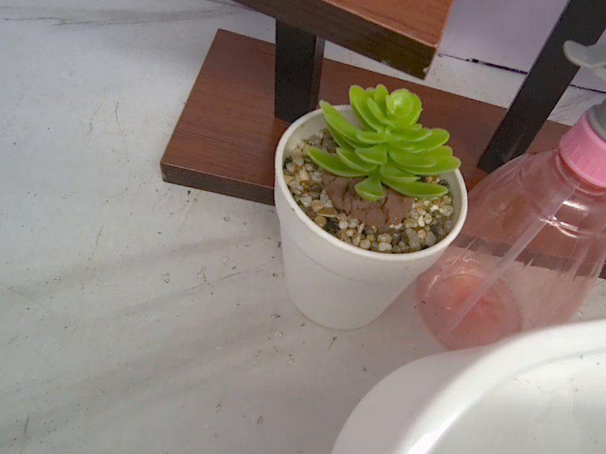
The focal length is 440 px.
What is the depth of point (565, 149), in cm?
18.9
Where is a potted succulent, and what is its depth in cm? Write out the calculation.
Position in the image: (370, 183)
Edge pixels: (278, 216), (466, 193)
Size in pixels = √((466 - 278)² + (216 - 193)²) = 189 px
Real size ≈ 9.0 cm
Depth = focal length × real size / size in pixels = 440 × 9.0 / 189 = 21.0 cm
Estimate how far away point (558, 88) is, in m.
0.287
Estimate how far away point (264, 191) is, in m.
0.283
